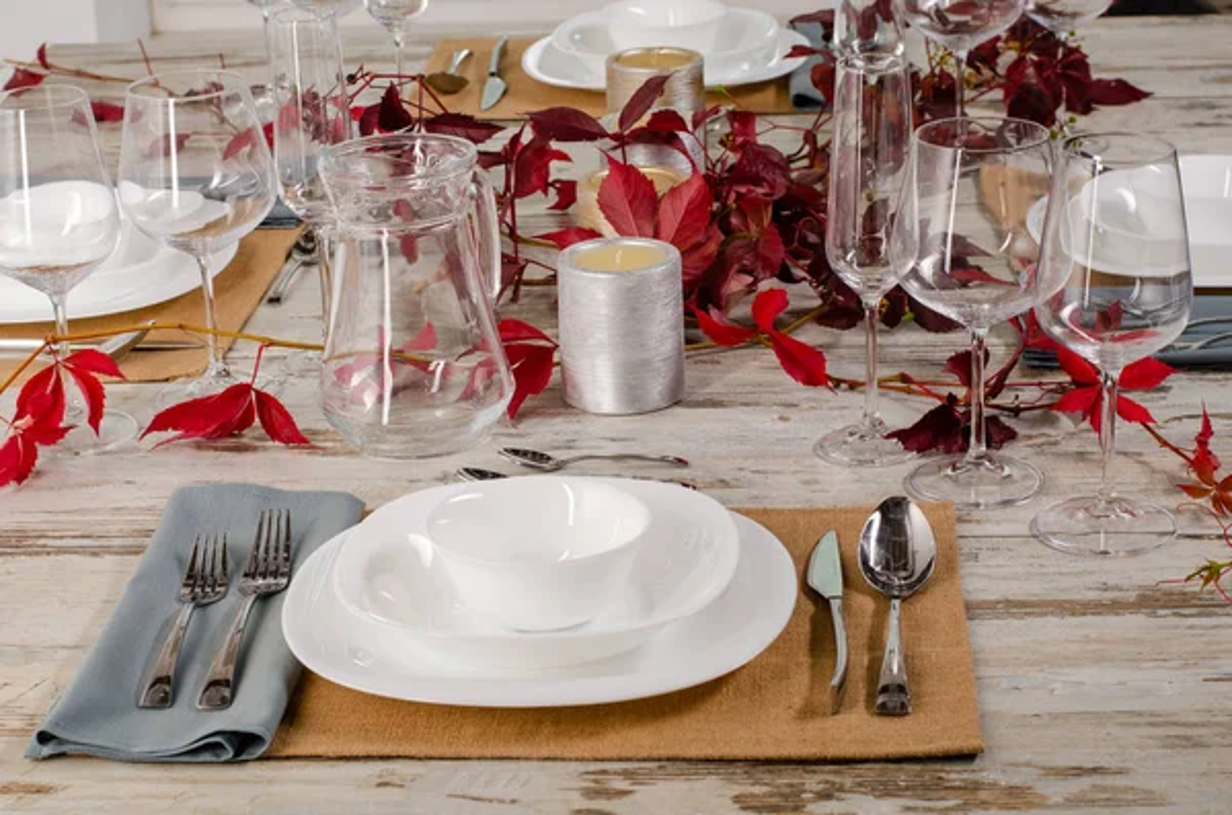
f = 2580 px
How long is the stacked white plate at (592, 662), measured along its longest visible side?
Options: 0.2 m | 0.3 m
Answer: 0.3 m
what length is the wine glass at (1113, 306)
Options: 0.2 m | 0.5 m | 1.1 m | 0.1 m
Answer: 0.2 m
distance from camera to the stacked white plate at (592, 662)?
Options: 1.3 m | 2.0 m
Answer: 1.3 m
Work out how far the wine glass at (1113, 306) is from the burlap placemat at (715, 709).
Options: 0.7 m | 0.2 m | 0.3 m
Answer: 0.3 m
